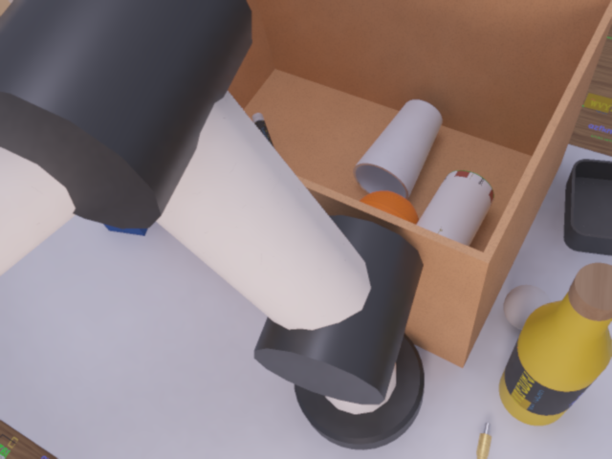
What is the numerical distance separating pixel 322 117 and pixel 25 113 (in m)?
0.556

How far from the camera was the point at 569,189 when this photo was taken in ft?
2.018

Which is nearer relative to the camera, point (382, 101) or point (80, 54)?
point (80, 54)

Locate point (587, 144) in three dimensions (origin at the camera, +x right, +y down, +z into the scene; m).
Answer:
(0.687, -0.207, 1.463)

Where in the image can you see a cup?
(400,150)

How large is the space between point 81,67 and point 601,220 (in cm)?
55.8

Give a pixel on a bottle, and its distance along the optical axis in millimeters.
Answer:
(560, 350), 395 millimeters

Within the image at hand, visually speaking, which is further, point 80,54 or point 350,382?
point 350,382

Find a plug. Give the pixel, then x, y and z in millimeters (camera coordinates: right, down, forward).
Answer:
(484, 443), at (154, 184, 517)

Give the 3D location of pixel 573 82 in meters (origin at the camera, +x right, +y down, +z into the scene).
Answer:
(0.194, -0.106, 0.434)

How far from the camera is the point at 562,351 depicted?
394 mm

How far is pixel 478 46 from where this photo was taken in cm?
57.7

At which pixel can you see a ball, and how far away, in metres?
[523,303], 0.542 metres

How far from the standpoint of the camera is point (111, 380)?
61.0 centimetres

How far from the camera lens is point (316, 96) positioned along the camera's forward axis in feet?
2.480

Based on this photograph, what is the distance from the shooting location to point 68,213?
0.268m

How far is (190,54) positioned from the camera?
0.760 ft

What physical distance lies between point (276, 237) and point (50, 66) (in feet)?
0.449

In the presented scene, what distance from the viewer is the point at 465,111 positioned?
0.662 m

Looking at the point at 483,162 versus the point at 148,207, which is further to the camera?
the point at 483,162

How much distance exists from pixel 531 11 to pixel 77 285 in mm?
538
